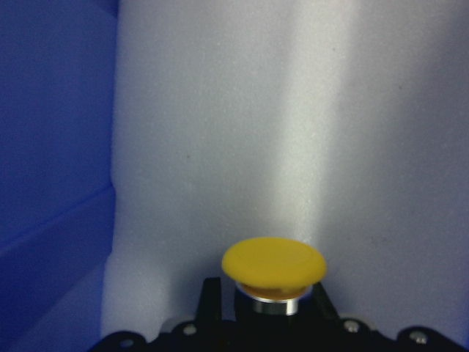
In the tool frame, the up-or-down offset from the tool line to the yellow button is 1.9 centimetres up.
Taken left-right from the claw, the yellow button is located 0.5 centimetres right.
